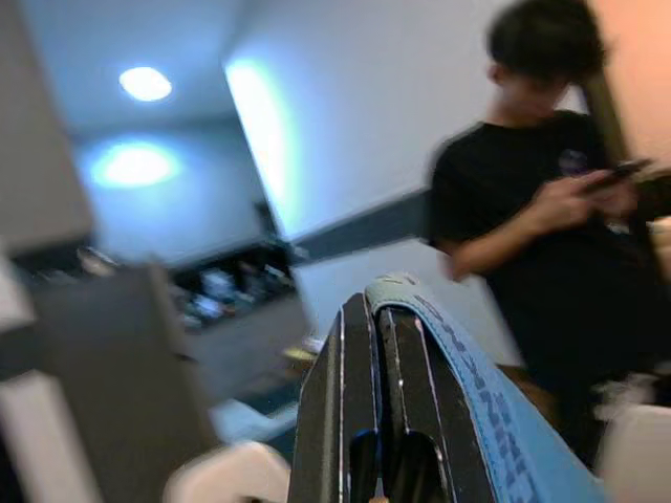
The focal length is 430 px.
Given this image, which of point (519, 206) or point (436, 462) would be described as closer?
point (436, 462)

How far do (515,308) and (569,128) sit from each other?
43.4 centimetres

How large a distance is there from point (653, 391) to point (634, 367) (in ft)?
0.19

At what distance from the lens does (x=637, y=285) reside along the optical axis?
917mm

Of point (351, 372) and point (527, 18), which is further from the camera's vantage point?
point (527, 18)

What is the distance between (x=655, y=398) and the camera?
2.843 ft

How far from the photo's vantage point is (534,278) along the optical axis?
96.6cm

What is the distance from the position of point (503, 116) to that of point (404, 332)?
105.5 centimetres

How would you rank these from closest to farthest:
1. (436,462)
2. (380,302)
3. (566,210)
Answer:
(436,462) < (380,302) < (566,210)

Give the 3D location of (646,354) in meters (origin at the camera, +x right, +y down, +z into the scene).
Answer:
(0.654, 0.221, 0.909)

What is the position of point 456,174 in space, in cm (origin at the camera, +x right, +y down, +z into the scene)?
(28.1, -18.2, 102.1)

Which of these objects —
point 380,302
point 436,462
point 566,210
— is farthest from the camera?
point 566,210

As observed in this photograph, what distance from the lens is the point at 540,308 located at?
3.196 ft

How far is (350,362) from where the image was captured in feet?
0.26

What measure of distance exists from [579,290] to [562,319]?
2.87 inches

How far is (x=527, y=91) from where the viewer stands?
934 mm

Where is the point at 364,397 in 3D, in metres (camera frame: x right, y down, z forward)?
(0.004, 0.025, 0.073)

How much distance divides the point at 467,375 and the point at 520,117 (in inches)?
41.11

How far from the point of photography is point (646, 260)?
94.0 cm

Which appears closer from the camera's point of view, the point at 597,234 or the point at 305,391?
the point at 305,391

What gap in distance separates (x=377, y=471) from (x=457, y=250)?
40.43 inches

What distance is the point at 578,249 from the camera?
0.93 meters

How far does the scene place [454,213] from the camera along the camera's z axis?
1.04m
